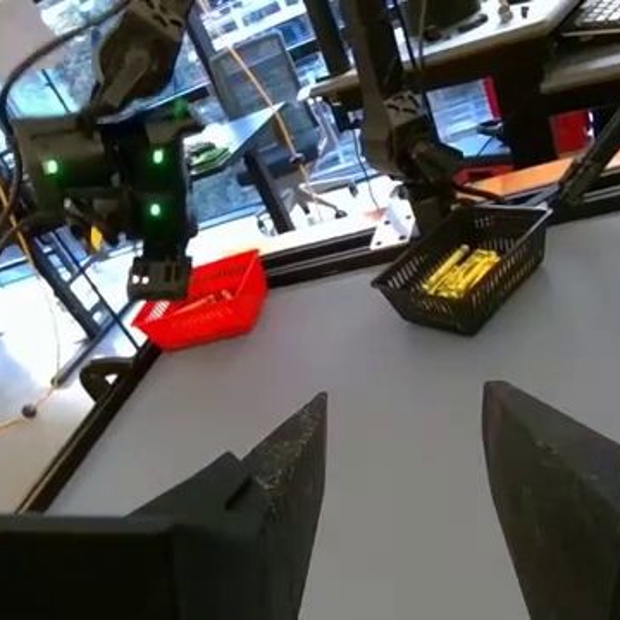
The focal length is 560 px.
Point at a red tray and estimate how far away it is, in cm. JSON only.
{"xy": [214, 316], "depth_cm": 66.1}
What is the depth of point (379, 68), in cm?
56.1
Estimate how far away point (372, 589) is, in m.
0.34
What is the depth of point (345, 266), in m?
0.70
